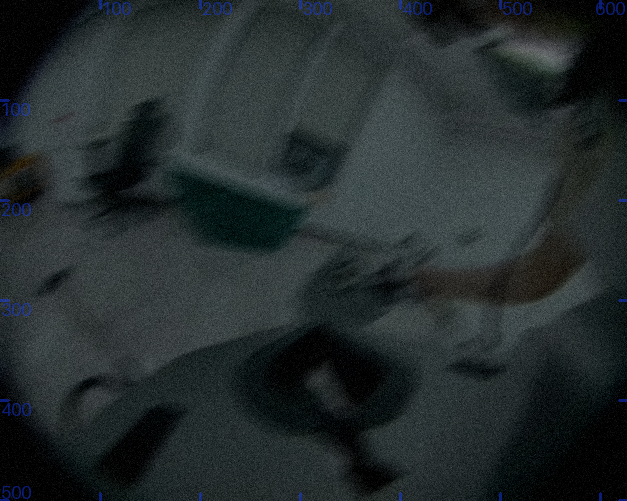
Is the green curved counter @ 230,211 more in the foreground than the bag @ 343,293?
no

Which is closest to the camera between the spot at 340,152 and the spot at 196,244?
the spot at 196,244

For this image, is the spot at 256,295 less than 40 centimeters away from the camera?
no

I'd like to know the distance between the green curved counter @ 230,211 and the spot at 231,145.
101.9 centimeters

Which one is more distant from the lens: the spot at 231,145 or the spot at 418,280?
the spot at 231,145

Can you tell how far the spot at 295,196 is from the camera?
142.9 centimeters

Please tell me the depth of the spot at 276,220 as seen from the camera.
112.4 centimeters

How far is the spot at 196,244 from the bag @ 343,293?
126.8 centimeters

